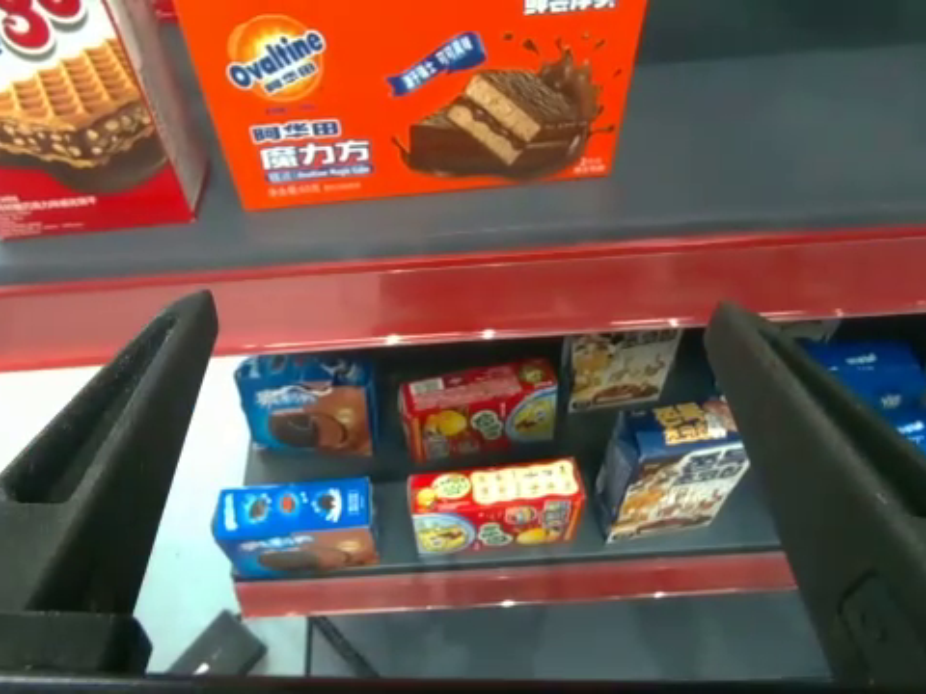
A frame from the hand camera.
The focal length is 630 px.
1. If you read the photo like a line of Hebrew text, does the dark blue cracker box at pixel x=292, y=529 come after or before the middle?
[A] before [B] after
[B] after
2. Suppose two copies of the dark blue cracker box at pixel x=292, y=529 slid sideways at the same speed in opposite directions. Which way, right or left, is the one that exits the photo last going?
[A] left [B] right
[B] right
